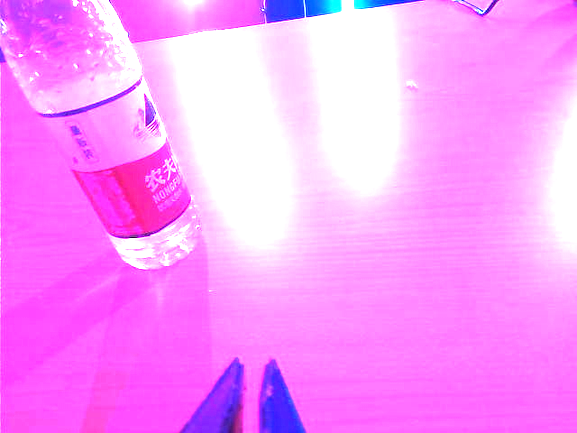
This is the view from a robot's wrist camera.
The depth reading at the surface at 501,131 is 0.375 m.
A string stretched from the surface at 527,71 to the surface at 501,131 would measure 0.145 m.
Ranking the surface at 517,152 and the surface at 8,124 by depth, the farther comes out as the surface at 8,124.
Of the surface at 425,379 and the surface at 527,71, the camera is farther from the surface at 527,71.
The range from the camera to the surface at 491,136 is 0.371 m.
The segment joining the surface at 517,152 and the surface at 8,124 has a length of 0.669 m.
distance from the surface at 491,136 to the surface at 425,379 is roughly 0.251 m
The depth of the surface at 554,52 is 0.497 m.
